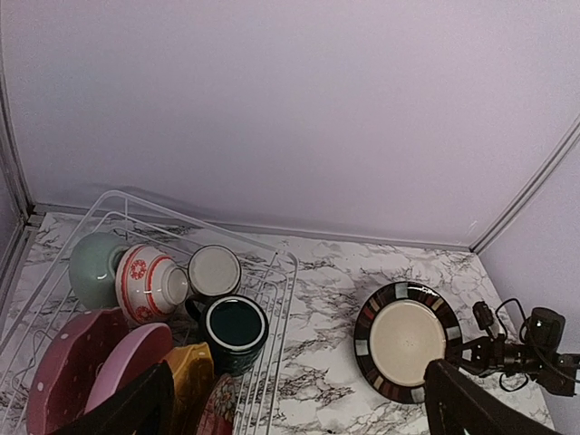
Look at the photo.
**Question:** What's the lateral misalignment of the bowl near (x=151, y=285) relative to the jaws?
**Answer:** left: 178 mm

**Question:** how far in front of the tool tip is the bowl near (x=151, y=285), along the approach
**Answer:** 217 mm

**Question:** Relative to the gripper, how far over to the left or right is the mug near (x=232, y=322)?
**Answer:** left: 75 mm

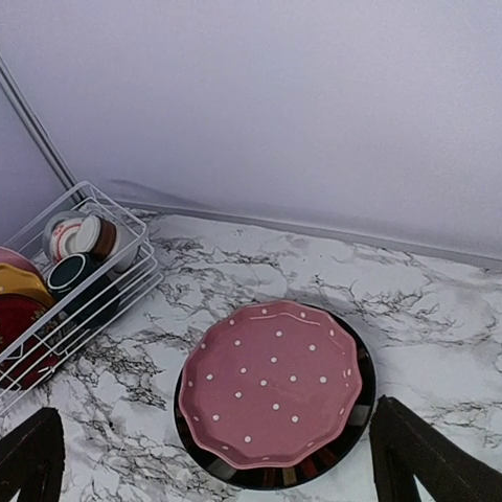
**Question:** What's the lateral misalignment of the dark teal mug relative to the jaws?
**Answer:** left: 196 mm

**Question:** how far in front of the tool tip is the black round plate near (x=265, y=478), along the approach
**Answer:** 103 mm

**Question:** Relative to the gripper, how far over to the left or right is the pink white-dotted plate near (x=272, y=387)?
**Answer:** right: 63 mm

